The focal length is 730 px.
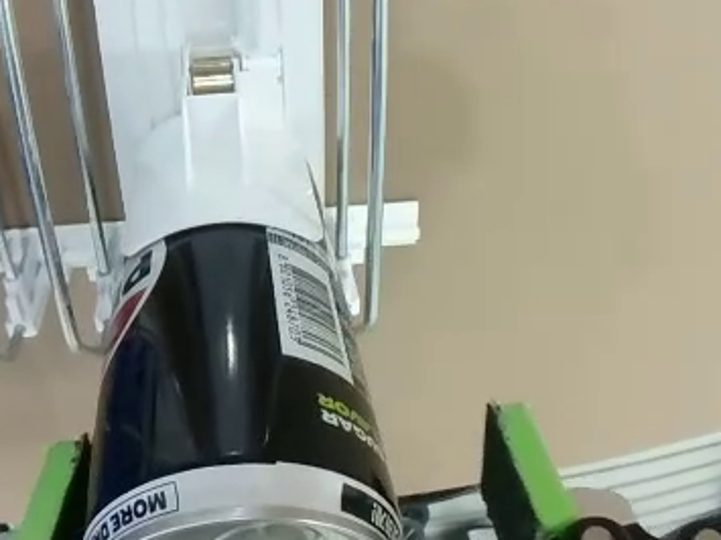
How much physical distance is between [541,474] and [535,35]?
0.152 m

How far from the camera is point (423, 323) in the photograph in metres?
0.284

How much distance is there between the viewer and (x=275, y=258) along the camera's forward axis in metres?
0.146

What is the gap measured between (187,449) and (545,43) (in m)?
0.176

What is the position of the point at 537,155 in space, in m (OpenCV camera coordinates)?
(0.062, -0.039, 0.248)

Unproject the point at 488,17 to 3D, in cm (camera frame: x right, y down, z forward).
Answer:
(4.1, -7.7, 21.6)

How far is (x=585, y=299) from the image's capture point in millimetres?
292

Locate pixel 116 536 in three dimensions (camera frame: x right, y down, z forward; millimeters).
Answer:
(-36, 41, 103)

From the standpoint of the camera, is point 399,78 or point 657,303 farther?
point 657,303

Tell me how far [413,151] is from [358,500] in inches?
5.92

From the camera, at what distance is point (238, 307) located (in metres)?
0.132

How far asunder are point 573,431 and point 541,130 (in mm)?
166

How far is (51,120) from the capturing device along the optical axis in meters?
0.207

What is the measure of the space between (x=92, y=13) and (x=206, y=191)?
7.5 cm

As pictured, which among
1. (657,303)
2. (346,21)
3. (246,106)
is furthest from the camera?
(657,303)

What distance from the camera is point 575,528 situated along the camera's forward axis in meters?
0.104

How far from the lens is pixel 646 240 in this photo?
11.02 inches

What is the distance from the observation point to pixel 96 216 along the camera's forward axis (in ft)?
0.732

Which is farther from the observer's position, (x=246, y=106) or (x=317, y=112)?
(x=317, y=112)

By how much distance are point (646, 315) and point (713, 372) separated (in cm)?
7.0

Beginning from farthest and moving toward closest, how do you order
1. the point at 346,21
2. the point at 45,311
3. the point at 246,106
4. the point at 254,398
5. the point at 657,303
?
1. the point at 657,303
2. the point at 45,311
3. the point at 346,21
4. the point at 246,106
5. the point at 254,398

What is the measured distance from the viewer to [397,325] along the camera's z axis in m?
0.282
